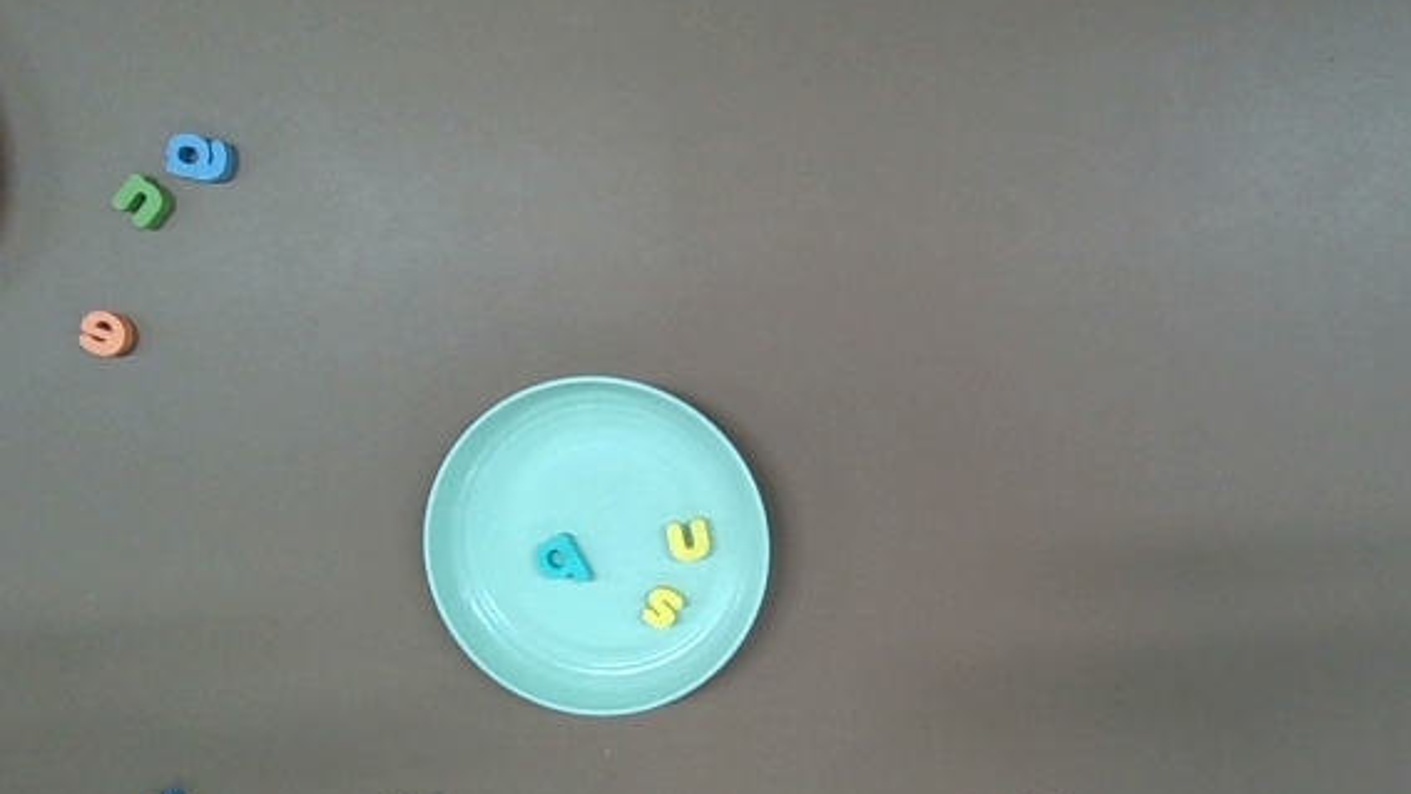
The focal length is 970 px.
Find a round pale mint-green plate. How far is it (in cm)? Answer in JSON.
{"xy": [593, 459], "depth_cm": 56.3}
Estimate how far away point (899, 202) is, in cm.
54.5
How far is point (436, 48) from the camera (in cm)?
53.5
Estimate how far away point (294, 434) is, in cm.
56.7
